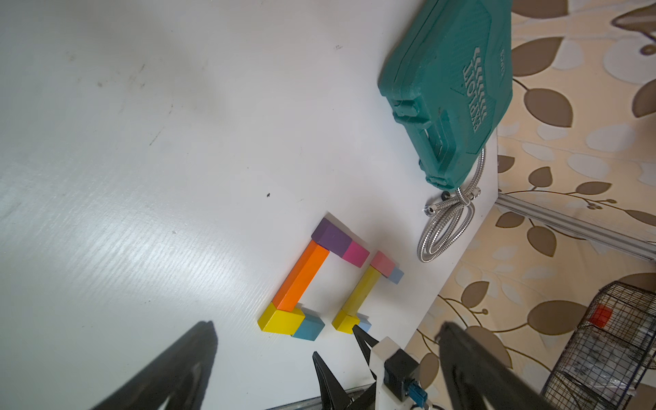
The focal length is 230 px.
> Which way to the orange block at (315, 254) from the tool tip, left or right?
left
> how far in front of the tool tip is the pink block at (356, 254), along the approach
Round it.
approximately 21 centimetres
> Do I correct left or right to get aligned with the light blue block at (313, 325)?
left
> Give me the fingertip distance to the purple block at (329, 235). Round it.
approximately 19 centimetres
